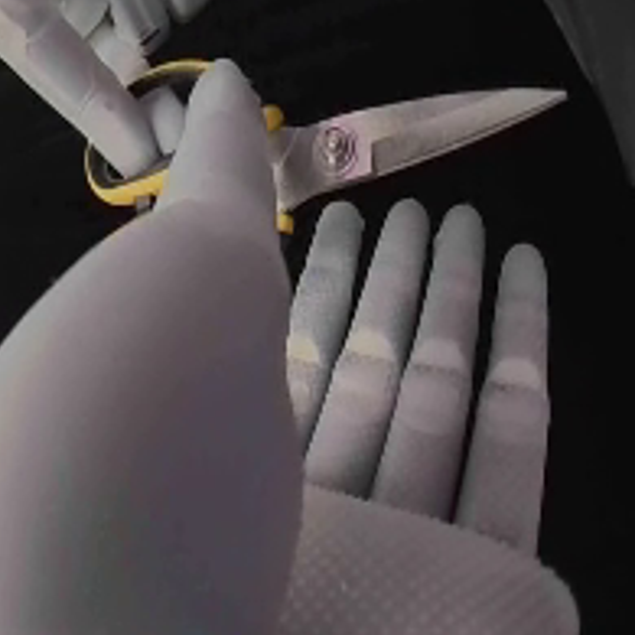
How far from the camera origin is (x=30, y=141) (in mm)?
811

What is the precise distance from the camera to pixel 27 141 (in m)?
0.81

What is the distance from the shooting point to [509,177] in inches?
21.55

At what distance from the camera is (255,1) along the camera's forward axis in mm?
755

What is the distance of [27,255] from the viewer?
0.70 metres

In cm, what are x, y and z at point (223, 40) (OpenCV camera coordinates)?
(-16.2, -41.6, 74.4)

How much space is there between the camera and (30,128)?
825 mm

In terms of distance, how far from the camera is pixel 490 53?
1.993 feet

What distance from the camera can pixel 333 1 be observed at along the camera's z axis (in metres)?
0.71

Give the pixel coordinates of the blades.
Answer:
[424, 131]

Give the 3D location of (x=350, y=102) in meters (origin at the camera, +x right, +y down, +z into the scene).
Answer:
(0.057, -0.258, 0.645)
